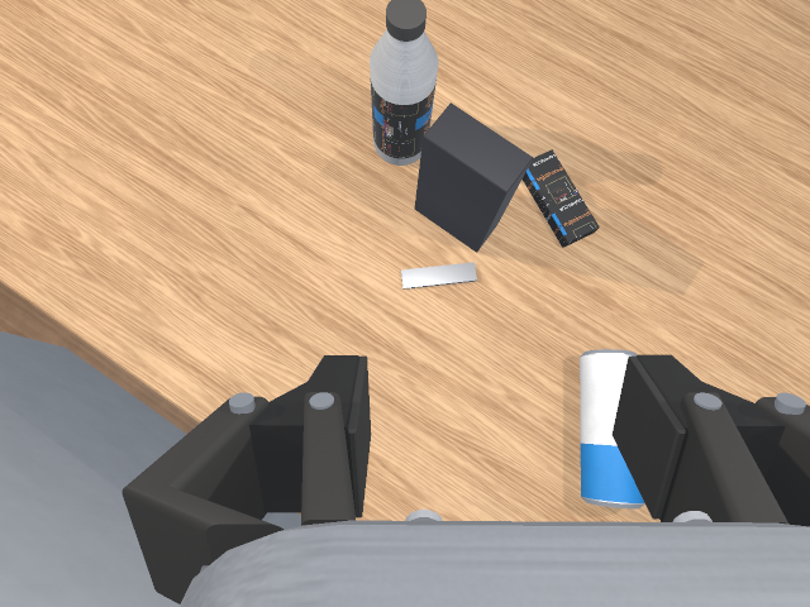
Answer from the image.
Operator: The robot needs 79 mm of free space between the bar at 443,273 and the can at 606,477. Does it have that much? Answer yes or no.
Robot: Yes.
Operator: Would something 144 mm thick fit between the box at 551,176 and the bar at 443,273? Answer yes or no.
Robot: No.
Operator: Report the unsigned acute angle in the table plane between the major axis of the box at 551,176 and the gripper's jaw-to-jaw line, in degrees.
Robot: 63
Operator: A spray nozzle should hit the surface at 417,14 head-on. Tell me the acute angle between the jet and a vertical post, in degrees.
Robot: 1
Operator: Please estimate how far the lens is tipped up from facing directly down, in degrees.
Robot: 13
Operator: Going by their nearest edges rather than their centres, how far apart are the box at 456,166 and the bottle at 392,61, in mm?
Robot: 32
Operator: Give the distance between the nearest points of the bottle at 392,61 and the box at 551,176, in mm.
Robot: 99
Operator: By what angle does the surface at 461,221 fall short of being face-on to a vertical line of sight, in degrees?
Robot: 90
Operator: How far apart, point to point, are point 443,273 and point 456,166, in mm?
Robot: 138
